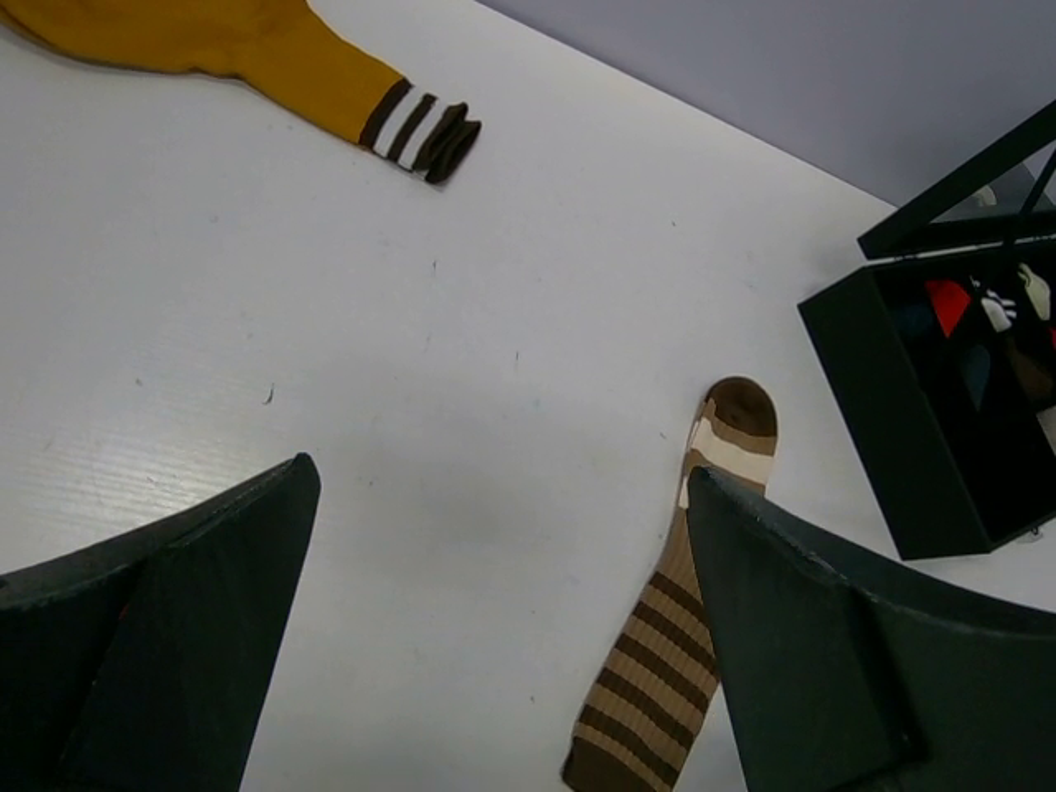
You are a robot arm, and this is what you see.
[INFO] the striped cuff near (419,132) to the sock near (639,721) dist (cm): 43.5
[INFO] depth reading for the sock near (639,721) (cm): 40.8
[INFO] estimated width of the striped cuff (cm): 7.2
